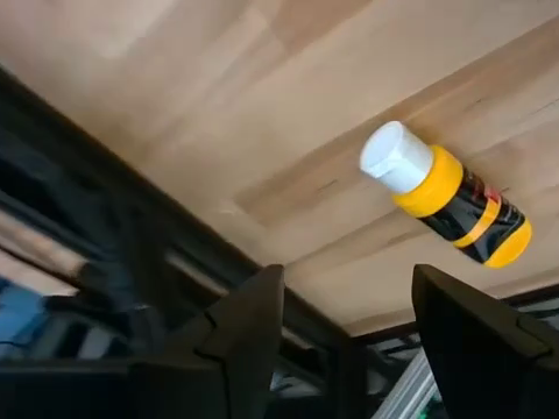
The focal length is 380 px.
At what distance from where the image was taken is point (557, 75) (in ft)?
0.479

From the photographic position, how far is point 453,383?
7.8 centimetres

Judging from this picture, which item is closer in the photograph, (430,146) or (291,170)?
(430,146)

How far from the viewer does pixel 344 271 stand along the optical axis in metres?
0.266

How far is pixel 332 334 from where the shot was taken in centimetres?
31.9

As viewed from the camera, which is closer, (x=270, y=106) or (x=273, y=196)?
(x=270, y=106)

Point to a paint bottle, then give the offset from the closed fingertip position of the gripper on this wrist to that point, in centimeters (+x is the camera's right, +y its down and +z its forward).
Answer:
[447, 198], offset (5.6, -2.5, 5.8)

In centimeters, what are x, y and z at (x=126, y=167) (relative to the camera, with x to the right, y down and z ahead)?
(-8.3, -2.3, 21.4)

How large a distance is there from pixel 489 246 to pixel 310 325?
16.6 centimetres

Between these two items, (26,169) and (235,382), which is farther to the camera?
(26,169)

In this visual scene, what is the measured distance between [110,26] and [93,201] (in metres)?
0.085

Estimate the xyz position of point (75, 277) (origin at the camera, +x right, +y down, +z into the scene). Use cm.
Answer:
(-14.4, 4.9, 28.2)

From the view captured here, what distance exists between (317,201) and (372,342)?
0.174 meters

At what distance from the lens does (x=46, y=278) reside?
0.295 m

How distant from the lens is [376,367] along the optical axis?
1.021 feet

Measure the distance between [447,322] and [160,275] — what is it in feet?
0.536

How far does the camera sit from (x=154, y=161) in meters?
0.212

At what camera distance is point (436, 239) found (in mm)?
229
